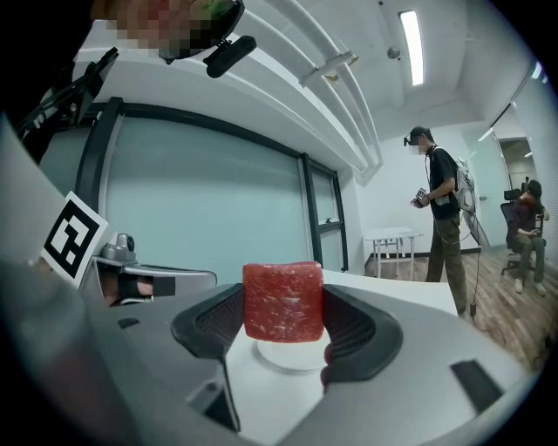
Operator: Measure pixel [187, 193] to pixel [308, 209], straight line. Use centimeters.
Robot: 113.4 centimeters
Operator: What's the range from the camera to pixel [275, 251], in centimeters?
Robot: 111.1 centimeters
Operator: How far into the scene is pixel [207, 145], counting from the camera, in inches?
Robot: 29.3 inches
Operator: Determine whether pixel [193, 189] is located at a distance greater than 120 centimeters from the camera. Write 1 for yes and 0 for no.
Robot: 0
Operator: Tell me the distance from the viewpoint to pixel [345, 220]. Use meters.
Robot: 2.071 meters
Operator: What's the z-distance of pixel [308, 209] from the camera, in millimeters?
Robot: 1428 millimeters
